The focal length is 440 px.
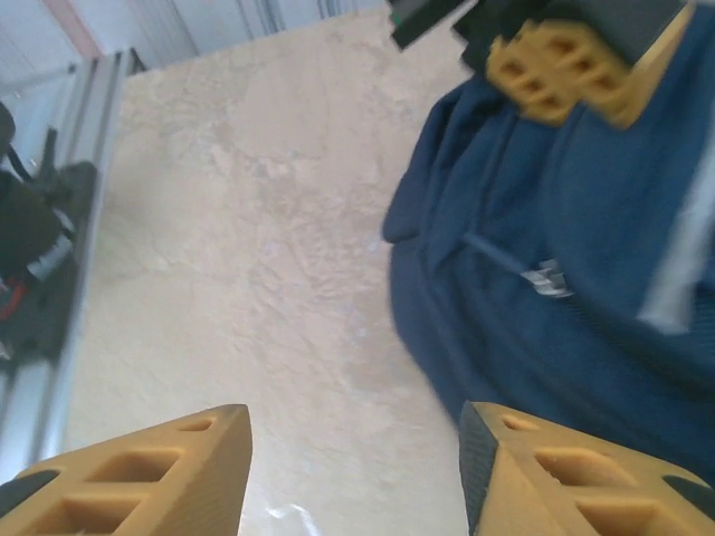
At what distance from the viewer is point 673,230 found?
0.138 meters

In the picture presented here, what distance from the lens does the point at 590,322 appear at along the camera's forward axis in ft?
0.491

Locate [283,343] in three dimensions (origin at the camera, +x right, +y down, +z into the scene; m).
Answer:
(-0.044, 0.048, 0.272)

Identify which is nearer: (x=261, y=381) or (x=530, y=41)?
(x=530, y=41)

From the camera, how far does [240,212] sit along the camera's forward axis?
34.4cm

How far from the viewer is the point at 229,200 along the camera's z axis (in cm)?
35.5

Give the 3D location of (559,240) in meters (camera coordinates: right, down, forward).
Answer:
(0.070, -0.008, 0.151)

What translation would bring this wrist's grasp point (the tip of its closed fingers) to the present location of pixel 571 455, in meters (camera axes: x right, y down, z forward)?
(0.035, -0.003, -0.022)

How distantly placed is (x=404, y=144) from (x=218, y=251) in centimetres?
16.9

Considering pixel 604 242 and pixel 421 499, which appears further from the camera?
pixel 421 499

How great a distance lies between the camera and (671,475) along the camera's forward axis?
0.063 m

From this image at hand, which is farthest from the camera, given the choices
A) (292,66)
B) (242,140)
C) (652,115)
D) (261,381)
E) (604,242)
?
(292,66)

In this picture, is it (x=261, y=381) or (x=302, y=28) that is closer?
(x=261, y=381)

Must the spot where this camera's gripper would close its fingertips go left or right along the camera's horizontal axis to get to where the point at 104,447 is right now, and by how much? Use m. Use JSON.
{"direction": "left", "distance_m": 0.042}

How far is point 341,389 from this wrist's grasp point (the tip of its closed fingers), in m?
0.160

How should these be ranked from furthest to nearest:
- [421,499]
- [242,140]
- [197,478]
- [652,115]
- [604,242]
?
1. [242,140]
2. [421,499]
3. [652,115]
4. [604,242]
5. [197,478]

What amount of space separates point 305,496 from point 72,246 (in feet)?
0.874

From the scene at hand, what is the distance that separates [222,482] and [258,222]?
10.71 inches

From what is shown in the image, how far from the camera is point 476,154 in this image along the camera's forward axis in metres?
0.211

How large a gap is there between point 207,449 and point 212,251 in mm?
270

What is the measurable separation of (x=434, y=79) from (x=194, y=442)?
39.4 cm

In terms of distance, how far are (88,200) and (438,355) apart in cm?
33.9

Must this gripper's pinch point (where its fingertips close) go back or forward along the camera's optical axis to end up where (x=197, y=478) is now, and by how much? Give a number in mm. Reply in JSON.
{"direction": "back", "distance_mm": 29}

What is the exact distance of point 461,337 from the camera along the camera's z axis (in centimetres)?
18.7

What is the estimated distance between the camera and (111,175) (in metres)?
0.402

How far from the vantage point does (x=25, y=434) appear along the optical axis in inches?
10.44

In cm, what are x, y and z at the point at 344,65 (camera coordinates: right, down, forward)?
(-1.0, -20.0, 43.7)
